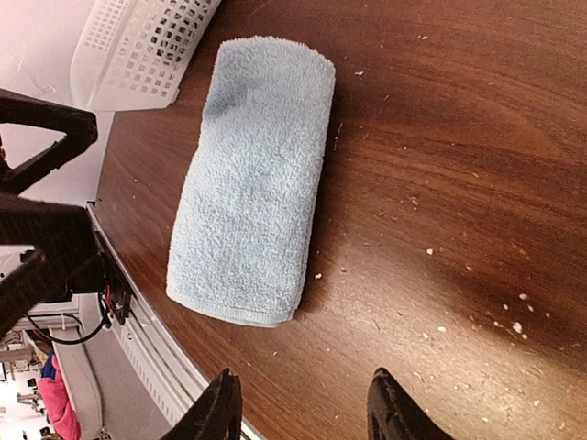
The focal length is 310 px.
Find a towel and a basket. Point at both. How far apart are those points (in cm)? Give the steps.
Towel: pixel (252, 174), depth ≈ 16.6 cm
Basket: pixel (138, 46), depth ≈ 23.9 cm
Offset across the image ≈ 19.1 cm
Depth offset = 23.9 − 16.6 = 7.3 cm
Distance = √(offset across the image² + depth offset²) = √(19.1² + 7.3²) = 20.4 cm
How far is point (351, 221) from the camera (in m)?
0.181
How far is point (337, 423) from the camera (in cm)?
17.7
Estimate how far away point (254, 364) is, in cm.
22.6
